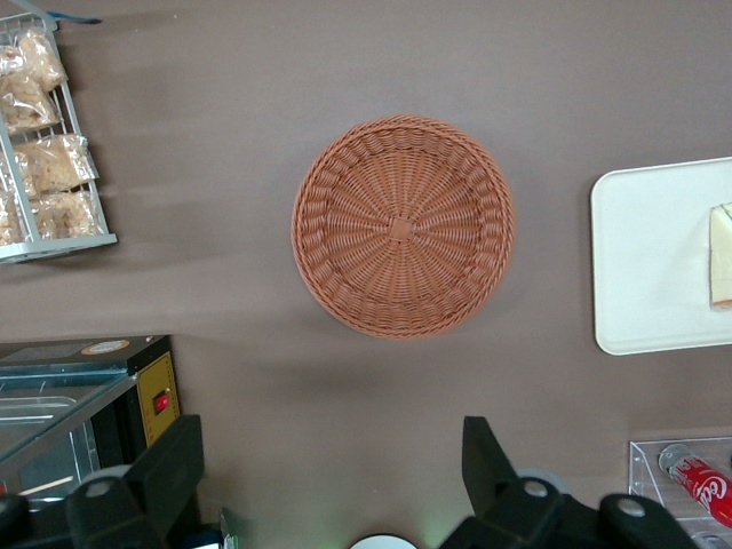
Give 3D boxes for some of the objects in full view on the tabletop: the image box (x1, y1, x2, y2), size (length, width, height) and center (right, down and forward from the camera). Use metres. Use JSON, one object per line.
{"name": "round wicker basket", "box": [292, 116, 515, 339], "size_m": [0.285, 0.281, 0.059], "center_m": [0.049, -0.058, 0.609]}

